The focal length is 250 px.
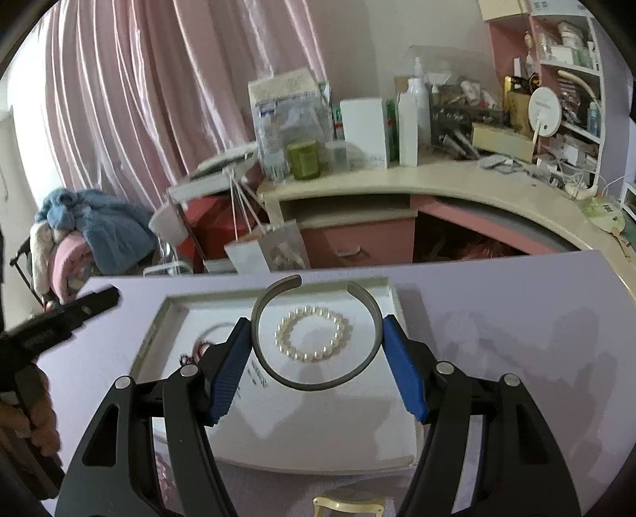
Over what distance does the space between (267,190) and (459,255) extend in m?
0.694

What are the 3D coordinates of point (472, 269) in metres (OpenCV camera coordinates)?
(0.196, 0.013, 0.267)

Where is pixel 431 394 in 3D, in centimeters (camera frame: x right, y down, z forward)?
(3.8, 4.5, 6.5)

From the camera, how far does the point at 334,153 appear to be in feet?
1.953

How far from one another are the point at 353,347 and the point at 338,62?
0.875 meters

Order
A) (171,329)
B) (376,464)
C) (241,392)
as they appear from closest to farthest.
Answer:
(376,464)
(241,392)
(171,329)

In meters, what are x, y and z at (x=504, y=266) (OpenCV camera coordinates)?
(0.246, 0.010, 0.255)

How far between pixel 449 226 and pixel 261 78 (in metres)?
0.882

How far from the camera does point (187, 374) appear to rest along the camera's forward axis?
0.224 feet

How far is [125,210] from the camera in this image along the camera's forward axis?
87.7 cm

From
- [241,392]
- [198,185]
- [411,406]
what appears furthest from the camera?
[198,185]

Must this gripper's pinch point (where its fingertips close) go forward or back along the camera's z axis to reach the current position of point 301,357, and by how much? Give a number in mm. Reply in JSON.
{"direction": "forward", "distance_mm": 95}

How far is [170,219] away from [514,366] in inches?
28.51

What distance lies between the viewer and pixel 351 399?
184mm

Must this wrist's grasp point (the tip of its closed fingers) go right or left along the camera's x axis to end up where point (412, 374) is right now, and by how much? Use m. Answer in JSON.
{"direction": "right", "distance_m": 0.032}

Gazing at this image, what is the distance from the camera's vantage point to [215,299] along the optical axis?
29.1 cm

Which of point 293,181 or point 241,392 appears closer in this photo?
point 241,392

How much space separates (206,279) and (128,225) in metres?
0.858

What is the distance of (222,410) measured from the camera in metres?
0.067

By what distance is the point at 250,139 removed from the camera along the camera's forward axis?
82.1 cm

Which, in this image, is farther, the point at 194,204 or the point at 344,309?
the point at 194,204

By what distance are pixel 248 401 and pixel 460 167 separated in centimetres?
69.4

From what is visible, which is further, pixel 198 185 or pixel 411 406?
pixel 198 185

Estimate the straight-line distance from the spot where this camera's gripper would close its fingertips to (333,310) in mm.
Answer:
134

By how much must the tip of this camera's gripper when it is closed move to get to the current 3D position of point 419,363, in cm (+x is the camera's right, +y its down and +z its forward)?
(3.5, 0.1, -5.2)

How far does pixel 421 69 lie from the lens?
0.610 meters

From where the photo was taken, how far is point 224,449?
6.15 inches
